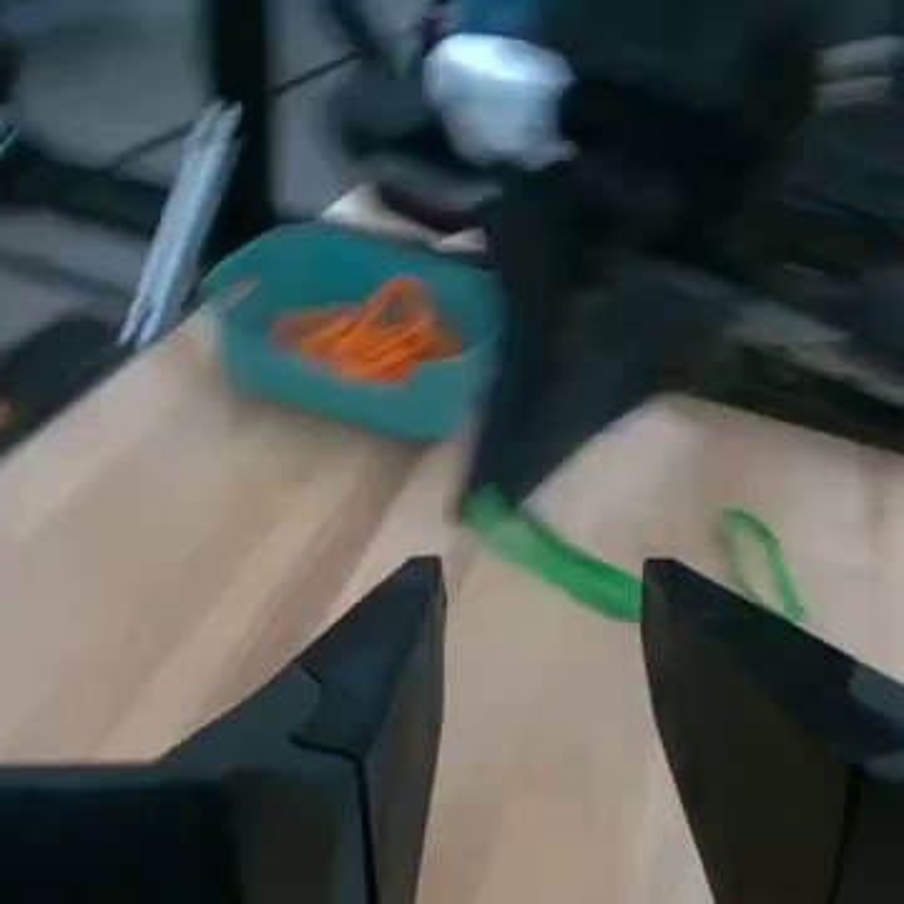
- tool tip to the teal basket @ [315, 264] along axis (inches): 16.1
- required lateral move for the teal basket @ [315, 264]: left
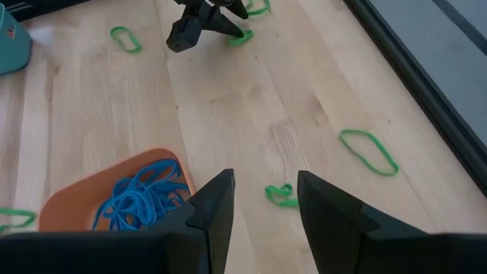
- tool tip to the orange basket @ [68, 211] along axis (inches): 5.1
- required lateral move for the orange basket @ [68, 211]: left
